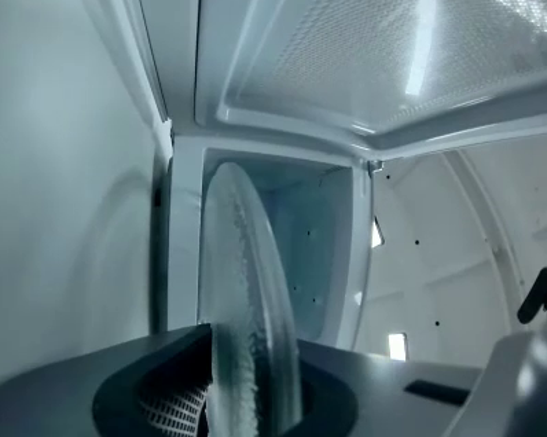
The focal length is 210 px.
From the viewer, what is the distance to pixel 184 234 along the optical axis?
0.555 ft

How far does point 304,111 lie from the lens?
151 mm

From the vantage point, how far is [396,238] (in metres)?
2.938

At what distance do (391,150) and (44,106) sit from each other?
0.793 ft

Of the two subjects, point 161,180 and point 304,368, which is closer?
point 304,368

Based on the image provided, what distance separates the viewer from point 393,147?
0.612 feet

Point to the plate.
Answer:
[252, 323]

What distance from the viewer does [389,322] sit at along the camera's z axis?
2.818 meters

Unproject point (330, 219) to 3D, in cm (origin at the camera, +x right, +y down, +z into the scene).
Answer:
(7.8, 0.1, 28.7)

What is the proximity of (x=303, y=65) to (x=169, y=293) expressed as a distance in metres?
0.199

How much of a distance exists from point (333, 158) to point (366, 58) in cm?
13.7

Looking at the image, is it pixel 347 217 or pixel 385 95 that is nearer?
pixel 385 95

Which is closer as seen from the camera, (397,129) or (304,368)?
(304,368)

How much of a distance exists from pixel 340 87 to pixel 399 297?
3391 millimetres

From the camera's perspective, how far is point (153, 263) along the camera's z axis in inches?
6.85

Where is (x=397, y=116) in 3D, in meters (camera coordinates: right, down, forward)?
(0.102, -0.079, 0.152)

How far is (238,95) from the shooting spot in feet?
0.414

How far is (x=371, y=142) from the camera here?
0.192m
